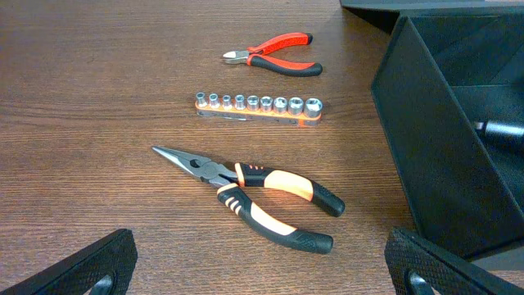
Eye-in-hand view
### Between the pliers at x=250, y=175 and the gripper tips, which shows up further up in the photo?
the pliers at x=250, y=175

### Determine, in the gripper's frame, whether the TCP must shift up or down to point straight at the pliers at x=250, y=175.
down

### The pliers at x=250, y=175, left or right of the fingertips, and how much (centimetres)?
1 cm to the left

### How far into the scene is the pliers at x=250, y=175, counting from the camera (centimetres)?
21 cm

